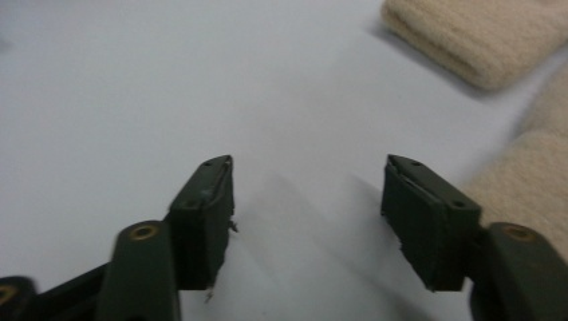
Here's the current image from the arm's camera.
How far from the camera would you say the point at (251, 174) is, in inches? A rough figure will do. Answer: 5
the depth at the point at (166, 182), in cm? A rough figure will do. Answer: 12
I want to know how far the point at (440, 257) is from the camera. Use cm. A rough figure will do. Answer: 6
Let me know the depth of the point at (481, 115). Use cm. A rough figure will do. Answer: 13
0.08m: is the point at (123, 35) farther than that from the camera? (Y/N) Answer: Y
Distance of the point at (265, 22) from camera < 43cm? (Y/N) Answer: Y
